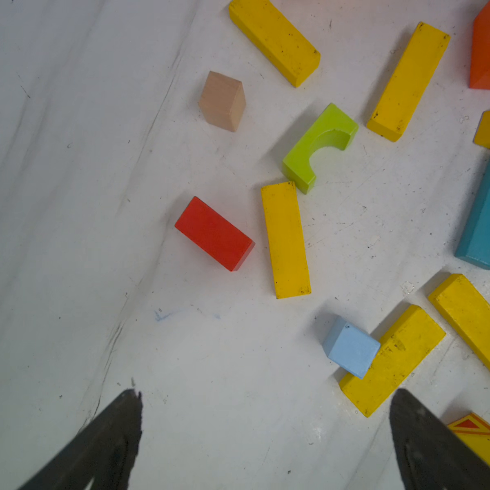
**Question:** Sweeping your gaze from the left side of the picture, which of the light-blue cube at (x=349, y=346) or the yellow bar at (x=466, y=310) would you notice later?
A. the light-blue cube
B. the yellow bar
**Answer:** B.

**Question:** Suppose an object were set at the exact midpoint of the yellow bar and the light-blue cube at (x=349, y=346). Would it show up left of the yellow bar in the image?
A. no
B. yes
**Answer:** B.

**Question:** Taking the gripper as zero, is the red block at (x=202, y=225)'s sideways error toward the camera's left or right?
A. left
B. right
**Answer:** A.

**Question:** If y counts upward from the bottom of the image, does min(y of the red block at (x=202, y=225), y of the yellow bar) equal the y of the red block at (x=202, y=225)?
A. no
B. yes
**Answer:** A.

